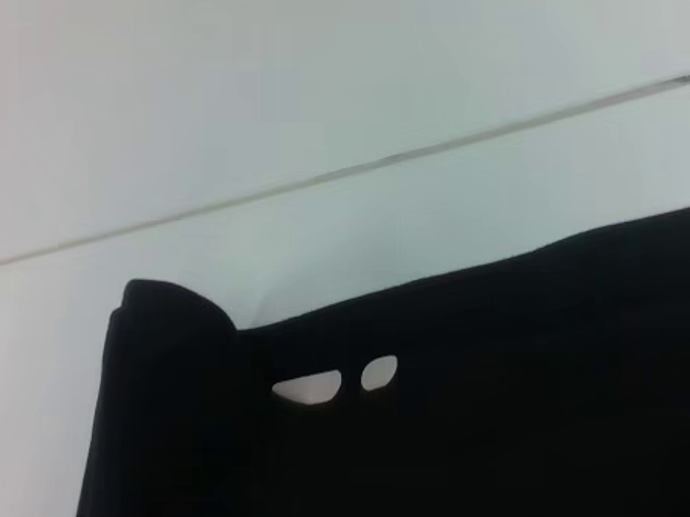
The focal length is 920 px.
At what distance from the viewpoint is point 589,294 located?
27.2cm

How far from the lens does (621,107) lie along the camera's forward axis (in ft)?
1.00

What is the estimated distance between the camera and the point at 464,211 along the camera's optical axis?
32.0 cm

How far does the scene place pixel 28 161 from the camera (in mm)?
520

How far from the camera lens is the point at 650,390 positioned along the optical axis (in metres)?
0.25

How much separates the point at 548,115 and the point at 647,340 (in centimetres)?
9.9

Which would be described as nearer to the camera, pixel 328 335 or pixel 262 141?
pixel 328 335

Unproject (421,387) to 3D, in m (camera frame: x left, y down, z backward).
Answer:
(-0.024, 0.041, -0.292)

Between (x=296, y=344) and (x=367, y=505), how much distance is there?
6.8 centimetres

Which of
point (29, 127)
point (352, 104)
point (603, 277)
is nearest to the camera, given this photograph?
point (603, 277)

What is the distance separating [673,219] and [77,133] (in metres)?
0.34

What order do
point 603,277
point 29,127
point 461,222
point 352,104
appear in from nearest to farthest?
point 603,277 → point 461,222 → point 352,104 → point 29,127

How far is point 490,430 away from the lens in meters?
0.27

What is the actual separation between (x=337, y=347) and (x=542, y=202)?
0.09 m

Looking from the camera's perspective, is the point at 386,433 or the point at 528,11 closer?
the point at 386,433

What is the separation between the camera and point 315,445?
30.7 centimetres

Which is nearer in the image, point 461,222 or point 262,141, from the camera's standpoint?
point 461,222

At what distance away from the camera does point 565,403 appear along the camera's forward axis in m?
0.26

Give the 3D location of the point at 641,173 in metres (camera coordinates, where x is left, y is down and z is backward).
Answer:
(-0.092, -0.027, -0.285)

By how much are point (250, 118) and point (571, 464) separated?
0.23 meters

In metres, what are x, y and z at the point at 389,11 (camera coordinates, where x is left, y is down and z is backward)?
(-0.019, -0.107, -0.405)

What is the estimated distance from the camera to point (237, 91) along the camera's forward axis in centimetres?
44.0
